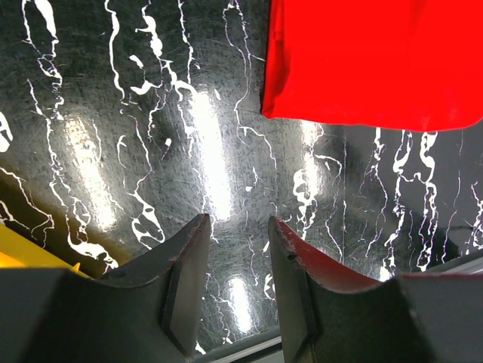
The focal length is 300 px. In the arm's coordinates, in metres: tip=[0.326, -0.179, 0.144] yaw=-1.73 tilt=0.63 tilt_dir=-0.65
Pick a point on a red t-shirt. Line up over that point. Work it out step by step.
Red t-shirt: at (383, 63)
Spot straight below the gripper: (193, 161)
Gap right in the picture ≈ 0.179 m
Gap up in the picture ≈ 0.089 m
Picture right, in the arm's axes = (cos(yaw), sin(yaw)) = (cos(-1.73), sin(-1.73)) = (-0.159, -0.987)
Picture up, in the arm's axes = (-sin(yaw), cos(yaw)) = (0.987, -0.159)
Move = gap right × picture right + gap up × picture up = 0.179 × (-0.159, -0.987) + 0.089 × (0.987, -0.159) = (0.059, -0.191) m
Target = tip + move = (0.326, -0.179) + (0.059, -0.191) = (0.385, -0.370) m
Length of the move = √(0.059² + (-0.191)²) = 0.200 m
Lined up to begin with (within 0.02 m)? 0.200 ≥ 0.02, so no
